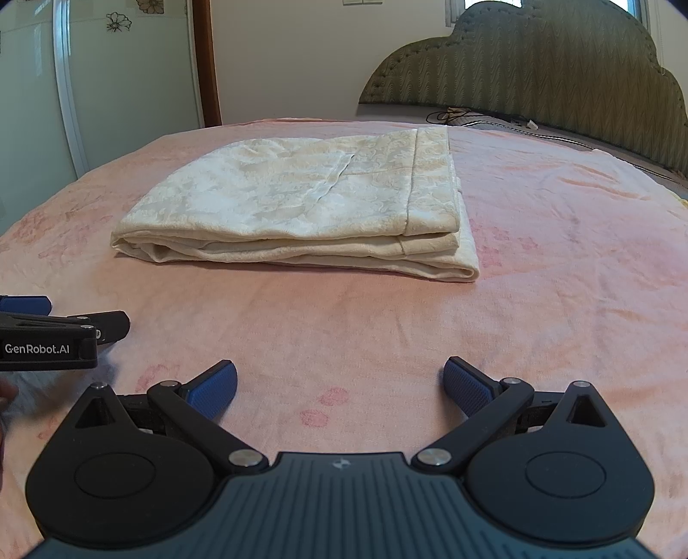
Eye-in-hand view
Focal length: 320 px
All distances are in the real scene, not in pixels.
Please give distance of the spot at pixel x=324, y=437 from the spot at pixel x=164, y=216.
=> about 19.1 centimeters
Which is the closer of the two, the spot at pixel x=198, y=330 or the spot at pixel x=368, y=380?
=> the spot at pixel x=368, y=380
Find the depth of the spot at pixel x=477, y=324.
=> about 16.4 centimeters
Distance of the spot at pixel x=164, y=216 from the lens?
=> about 20.7 centimeters
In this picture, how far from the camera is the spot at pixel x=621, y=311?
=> about 16.1 centimeters
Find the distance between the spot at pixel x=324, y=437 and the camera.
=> about 12.2 centimeters
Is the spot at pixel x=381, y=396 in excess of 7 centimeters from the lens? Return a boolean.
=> true
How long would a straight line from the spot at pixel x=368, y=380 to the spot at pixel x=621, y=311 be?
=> about 18.2 centimeters
